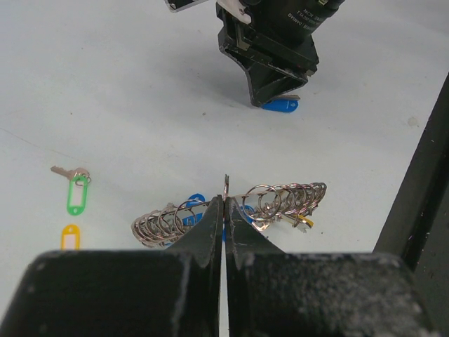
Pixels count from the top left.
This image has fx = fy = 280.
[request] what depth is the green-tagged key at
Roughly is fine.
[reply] About 34 cm.
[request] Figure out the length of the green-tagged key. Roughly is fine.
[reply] About 5 cm.
